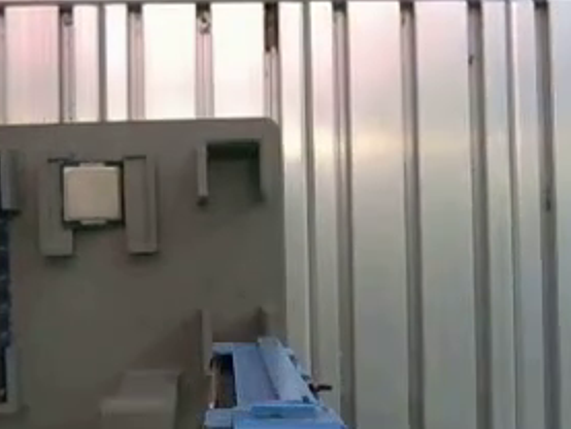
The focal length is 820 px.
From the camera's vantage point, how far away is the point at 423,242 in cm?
48.5

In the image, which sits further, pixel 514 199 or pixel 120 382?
pixel 514 199

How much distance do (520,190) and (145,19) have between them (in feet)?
0.793

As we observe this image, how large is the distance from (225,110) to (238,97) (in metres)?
0.010

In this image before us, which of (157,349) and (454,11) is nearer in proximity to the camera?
(157,349)

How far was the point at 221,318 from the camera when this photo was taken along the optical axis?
0.461 meters

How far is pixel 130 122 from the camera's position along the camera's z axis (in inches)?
18.30

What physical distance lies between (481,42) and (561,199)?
10.4 cm

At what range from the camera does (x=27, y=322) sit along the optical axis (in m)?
0.452

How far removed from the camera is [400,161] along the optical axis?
48.6cm

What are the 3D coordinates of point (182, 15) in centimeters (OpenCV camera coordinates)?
(-6.1, -11.6, 47.8)

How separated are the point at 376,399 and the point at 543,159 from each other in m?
0.173

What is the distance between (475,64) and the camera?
49.8 cm

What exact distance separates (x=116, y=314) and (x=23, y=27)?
0.575 ft

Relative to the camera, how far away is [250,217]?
46.8 cm

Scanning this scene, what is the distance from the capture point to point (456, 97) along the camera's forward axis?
49.1 cm

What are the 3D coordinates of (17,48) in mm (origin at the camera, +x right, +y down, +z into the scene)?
(-156, -97, 468)

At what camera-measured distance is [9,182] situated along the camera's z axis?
0.439 m

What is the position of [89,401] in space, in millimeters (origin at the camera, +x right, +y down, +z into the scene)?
(-111, 105, 453)

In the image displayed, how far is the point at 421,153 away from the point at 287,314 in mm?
122
